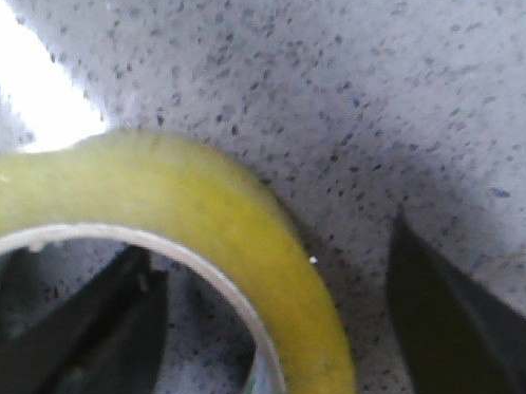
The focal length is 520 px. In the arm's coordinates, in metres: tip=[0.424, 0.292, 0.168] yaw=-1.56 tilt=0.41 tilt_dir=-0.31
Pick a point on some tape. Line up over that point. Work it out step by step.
Tape: pixel (165, 193)
Where the gripper would land: (277, 276)
Gap right in the image ≈ -0.024 m
Gap up in the image ≈ 0.020 m
Image right, in the arm's axes = (cos(yaw), sin(yaw)) = (cos(-1.56), sin(-1.56)) = (0.011, -1.000)
Image up, in the arm's axes = (-sin(yaw), cos(yaw)) = (1.000, 0.011)
Move = gap right * image right + gap up * image up = -0.024 * (0.011, -1.000) + 0.020 * (1.000, 0.011) = (0.020, 0.024) m
Target = tip + move = (0.424, 0.292) + (0.020, 0.024) = (0.444, 0.316) m
Distance to move = sqrt(0.020^2 + 0.024^2) = 0.031 m
Already lined up (within 0.02 m)? 0.031 >= 0.02, so no
